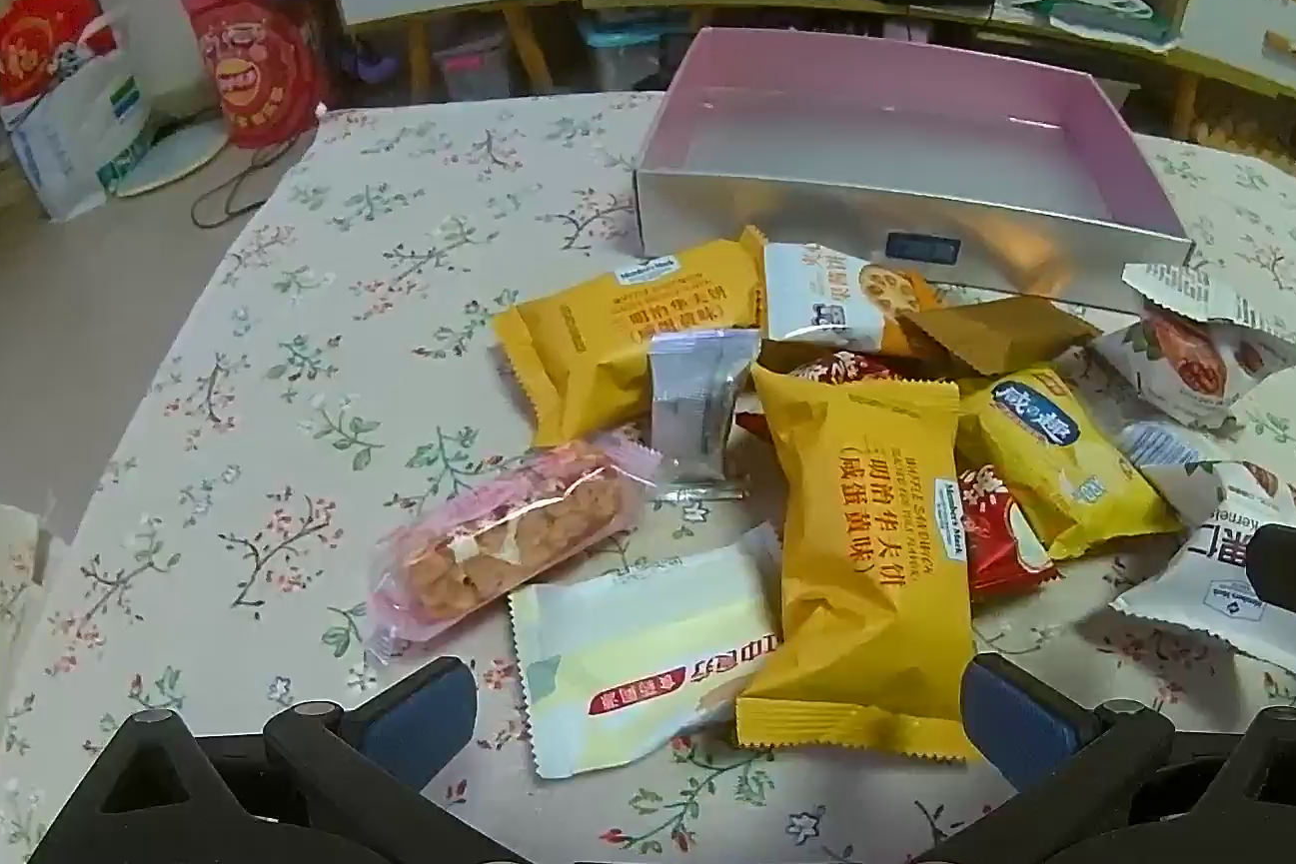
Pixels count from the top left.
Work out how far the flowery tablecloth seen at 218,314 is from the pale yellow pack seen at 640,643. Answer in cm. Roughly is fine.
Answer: around 30 centimetres
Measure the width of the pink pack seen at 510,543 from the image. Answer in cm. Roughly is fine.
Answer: around 3 centimetres
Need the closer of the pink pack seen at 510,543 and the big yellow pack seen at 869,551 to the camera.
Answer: the big yellow pack
